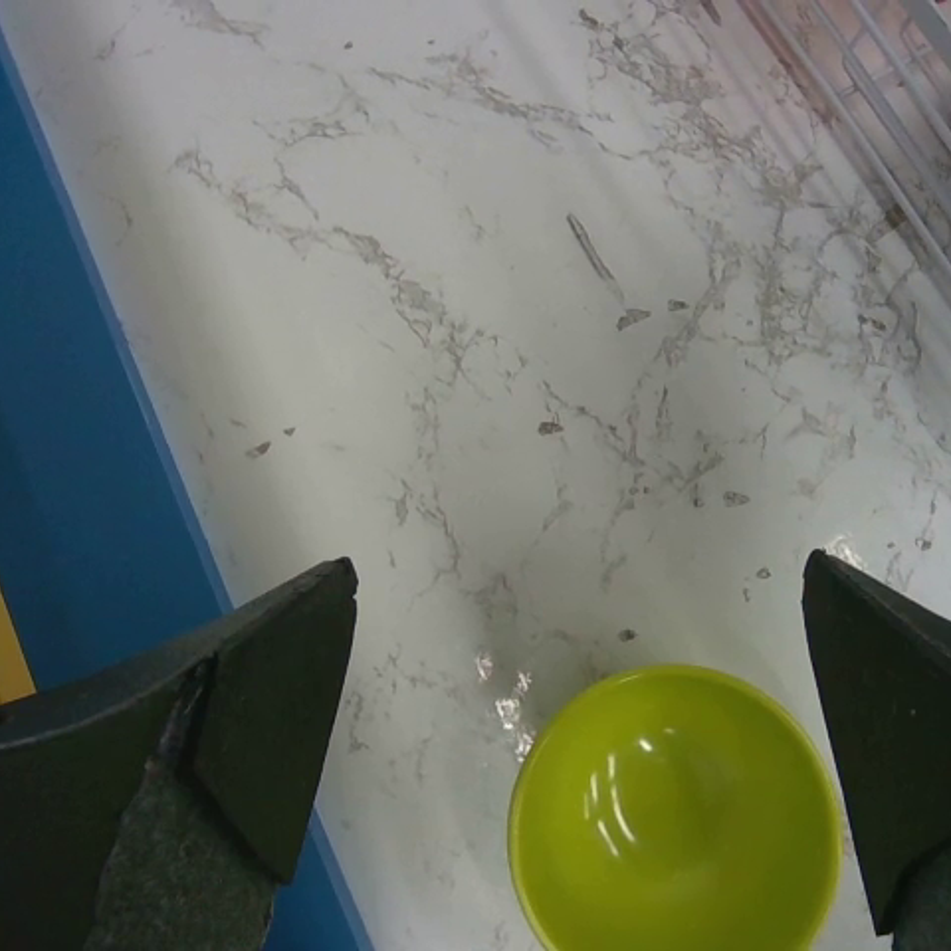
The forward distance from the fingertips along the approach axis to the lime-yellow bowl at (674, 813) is 0.009 meters.
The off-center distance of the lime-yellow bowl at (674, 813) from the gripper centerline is 0.036 meters right.
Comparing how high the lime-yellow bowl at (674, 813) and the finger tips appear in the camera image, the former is lower.
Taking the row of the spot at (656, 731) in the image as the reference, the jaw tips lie above it.
